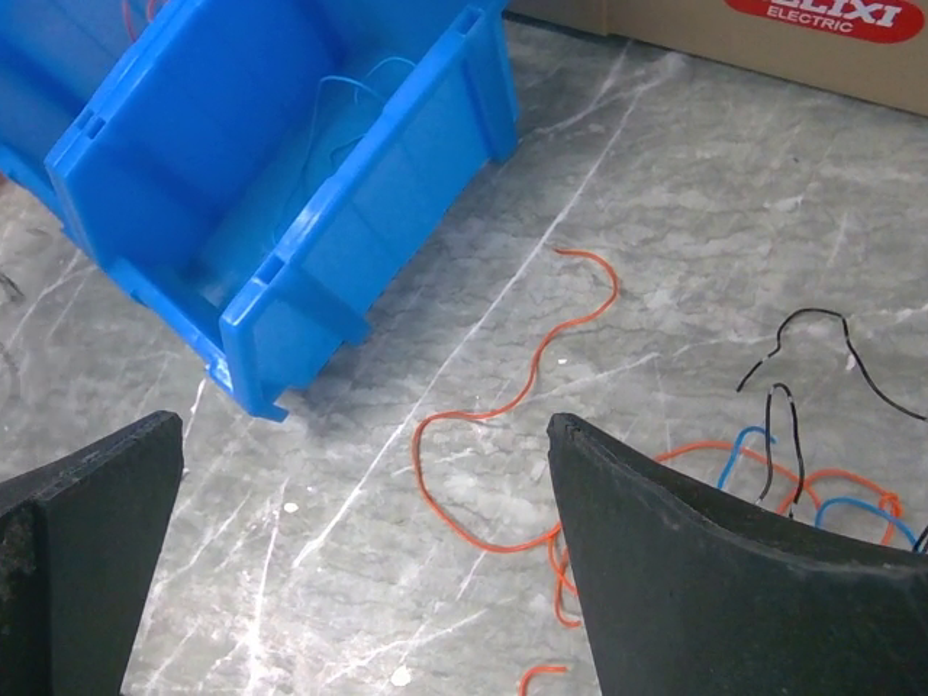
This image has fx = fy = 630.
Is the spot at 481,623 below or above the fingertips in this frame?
In the frame, the spot at 481,623 is below the fingertips.
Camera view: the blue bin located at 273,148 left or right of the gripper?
The blue bin located at 273,148? left.
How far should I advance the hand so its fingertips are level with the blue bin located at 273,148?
That'd be 28.2 cm.
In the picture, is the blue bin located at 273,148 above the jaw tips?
Yes.
